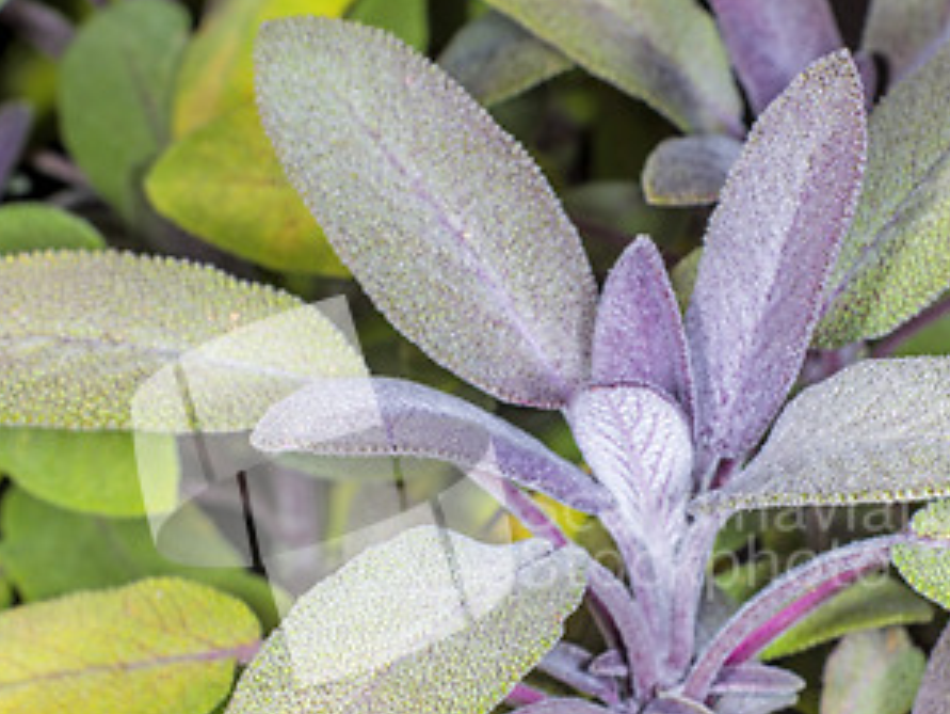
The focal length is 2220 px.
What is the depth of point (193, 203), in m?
0.282
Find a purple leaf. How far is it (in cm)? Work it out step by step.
Location: (775, 254)
Edges: (714, 453), (836, 56)
Apparent size = sqrt((836 - 714)**2 + (453 - 56)**2) = 415 px
True size ~ 4.0 cm
Distance from the camera = focal length * true size / apparent size = 2220 * 4.0 / 415 = 21.4 cm
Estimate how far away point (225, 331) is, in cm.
23.8
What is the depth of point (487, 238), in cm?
22.9
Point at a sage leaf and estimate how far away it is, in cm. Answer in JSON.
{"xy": [81, 347], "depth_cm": 23.6}
